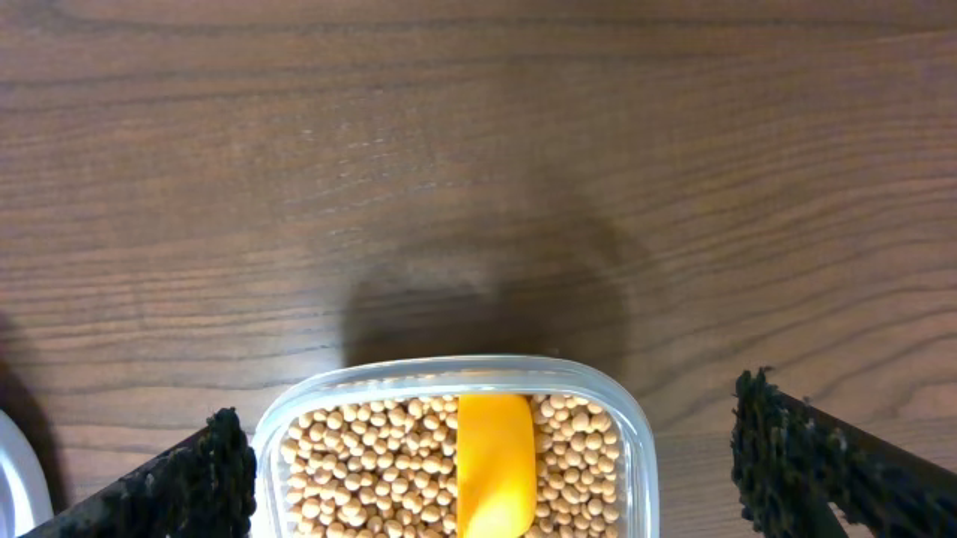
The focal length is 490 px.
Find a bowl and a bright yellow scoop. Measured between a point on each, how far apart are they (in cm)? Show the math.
Bowl: pixel (516, 374), depth ≈ 18.3 cm
Bright yellow scoop: pixel (497, 434), depth ≈ 18.8 cm
Gap across the image ≈ 2.5 cm
Depth gap = 18.8 − 18.3 = 0.5 cm
Distance = √(gap across the image² + depth gap²) = √(2.5² + 0.5²) = 2.5 cm
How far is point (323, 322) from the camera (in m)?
0.254
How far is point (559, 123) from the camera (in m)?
0.236
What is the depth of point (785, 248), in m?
0.243
